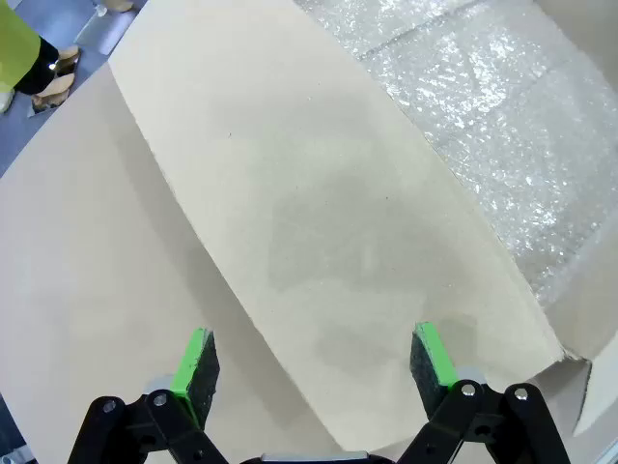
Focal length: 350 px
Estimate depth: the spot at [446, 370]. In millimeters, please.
The spot at [446, 370] sits about 103 millimeters away.
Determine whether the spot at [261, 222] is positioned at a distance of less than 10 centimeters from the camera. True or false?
false
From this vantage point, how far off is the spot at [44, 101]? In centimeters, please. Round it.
126 centimeters, roughly.
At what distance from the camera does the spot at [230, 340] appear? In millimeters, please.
About 243 millimeters.
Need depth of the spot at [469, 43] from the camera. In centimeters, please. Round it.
Close to 24 centimeters.
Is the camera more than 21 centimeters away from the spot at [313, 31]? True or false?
false
